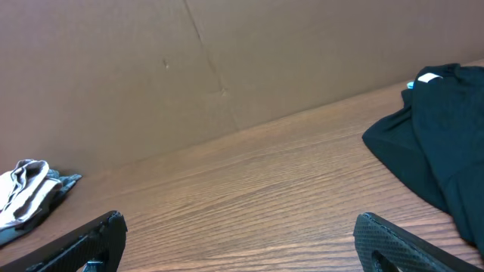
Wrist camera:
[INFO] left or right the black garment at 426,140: Right.
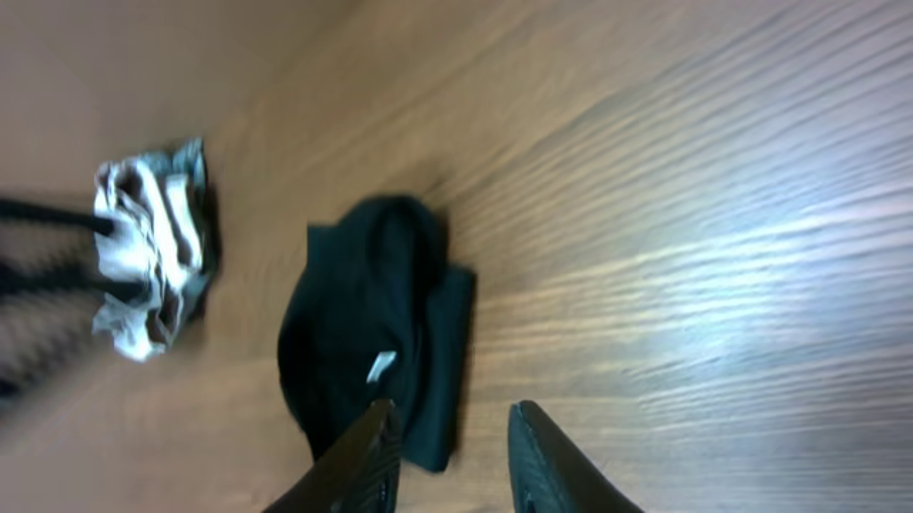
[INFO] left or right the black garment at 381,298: Left.
